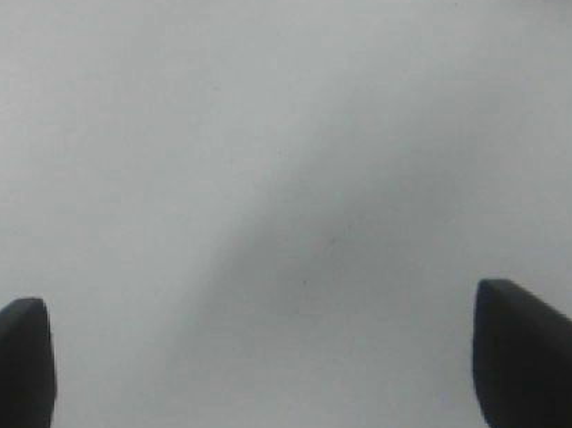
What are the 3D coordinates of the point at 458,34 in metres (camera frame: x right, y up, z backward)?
(0.078, 0.082, -0.314)

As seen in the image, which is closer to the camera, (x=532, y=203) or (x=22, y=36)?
(x=22, y=36)

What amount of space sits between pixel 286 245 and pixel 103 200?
0.081 m

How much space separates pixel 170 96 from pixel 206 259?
7.2 cm

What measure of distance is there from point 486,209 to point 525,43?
7.8 cm

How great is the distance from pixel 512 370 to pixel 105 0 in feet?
0.767

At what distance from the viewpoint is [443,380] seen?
324mm

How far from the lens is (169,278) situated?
301mm

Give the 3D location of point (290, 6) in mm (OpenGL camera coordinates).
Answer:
(2, 91, -298)

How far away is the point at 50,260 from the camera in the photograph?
0.291m

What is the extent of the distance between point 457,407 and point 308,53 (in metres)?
0.172

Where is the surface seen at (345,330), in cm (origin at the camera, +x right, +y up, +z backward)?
(2.6, -5.1, -31.4)

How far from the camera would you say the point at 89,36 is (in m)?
0.284

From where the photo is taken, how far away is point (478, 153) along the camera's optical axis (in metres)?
0.319

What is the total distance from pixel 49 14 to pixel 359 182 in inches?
5.94

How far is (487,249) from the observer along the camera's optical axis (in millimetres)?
323

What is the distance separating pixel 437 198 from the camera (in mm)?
317

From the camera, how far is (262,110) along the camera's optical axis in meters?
0.299

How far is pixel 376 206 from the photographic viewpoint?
1.023ft
